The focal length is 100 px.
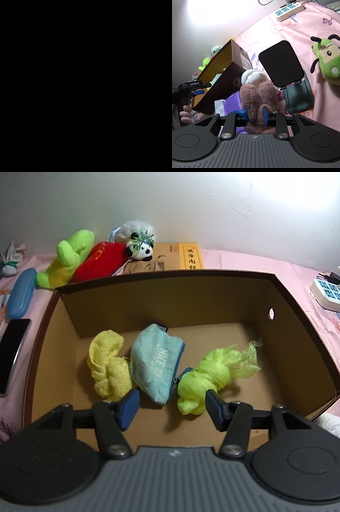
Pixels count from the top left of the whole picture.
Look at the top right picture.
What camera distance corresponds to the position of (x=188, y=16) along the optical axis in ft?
1.428

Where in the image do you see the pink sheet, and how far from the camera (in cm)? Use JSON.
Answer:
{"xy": [314, 32], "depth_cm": 26.2}

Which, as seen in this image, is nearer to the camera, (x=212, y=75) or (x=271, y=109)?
(x=271, y=109)

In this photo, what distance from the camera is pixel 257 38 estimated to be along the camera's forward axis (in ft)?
1.579

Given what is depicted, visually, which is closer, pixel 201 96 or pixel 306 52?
pixel 306 52

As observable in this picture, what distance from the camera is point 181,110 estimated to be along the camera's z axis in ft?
0.730

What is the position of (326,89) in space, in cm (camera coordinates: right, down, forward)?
(16.2, 1.2, 18.0)

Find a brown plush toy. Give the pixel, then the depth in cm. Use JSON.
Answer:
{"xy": [259, 94], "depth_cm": 21.1}

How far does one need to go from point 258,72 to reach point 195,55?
767 millimetres

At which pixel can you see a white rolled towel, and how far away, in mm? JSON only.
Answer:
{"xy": [253, 76], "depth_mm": 240}

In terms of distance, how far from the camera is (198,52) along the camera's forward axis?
0.712 meters

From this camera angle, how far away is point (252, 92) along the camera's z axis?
0.194 metres

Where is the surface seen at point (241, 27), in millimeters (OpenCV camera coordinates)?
(-107, -408, 615)

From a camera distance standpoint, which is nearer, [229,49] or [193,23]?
[229,49]

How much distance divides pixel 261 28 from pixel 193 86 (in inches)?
18.54

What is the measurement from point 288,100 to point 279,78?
0.072m

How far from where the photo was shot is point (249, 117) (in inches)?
7.15

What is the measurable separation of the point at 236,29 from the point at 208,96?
53.6cm

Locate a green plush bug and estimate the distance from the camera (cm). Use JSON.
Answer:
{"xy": [333, 64], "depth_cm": 13.3}

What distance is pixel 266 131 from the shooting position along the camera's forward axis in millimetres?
178

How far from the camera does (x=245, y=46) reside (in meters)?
0.528
